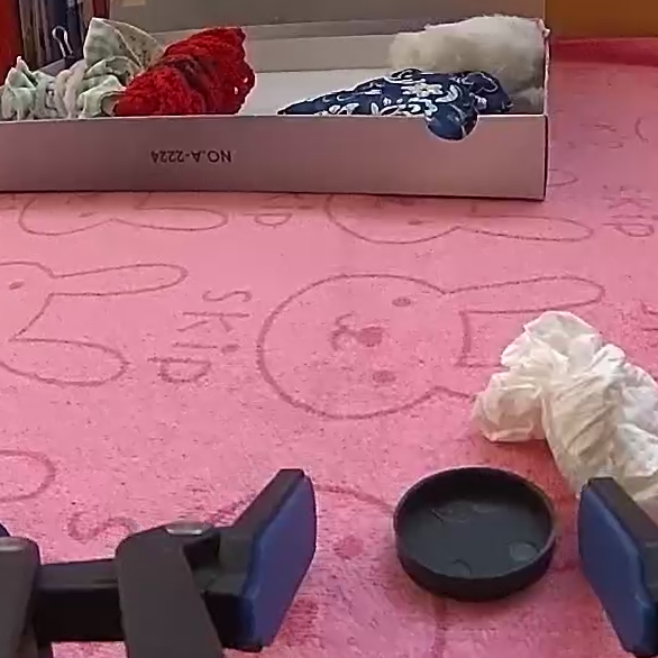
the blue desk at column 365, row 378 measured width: No blue desk visible
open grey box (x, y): column 238, row 160
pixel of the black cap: column 474, row 530
